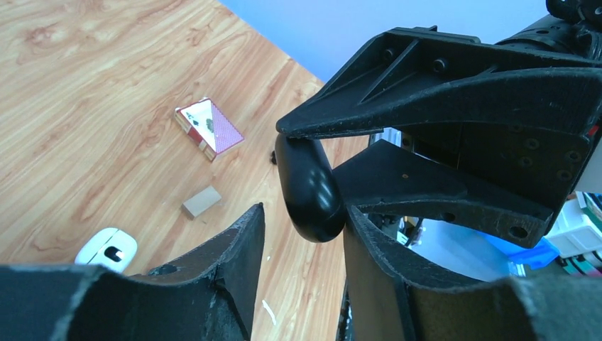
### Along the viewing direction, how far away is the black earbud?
12.3 centimetres

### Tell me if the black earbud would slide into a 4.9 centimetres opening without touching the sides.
yep

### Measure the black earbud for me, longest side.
4.7 centimetres

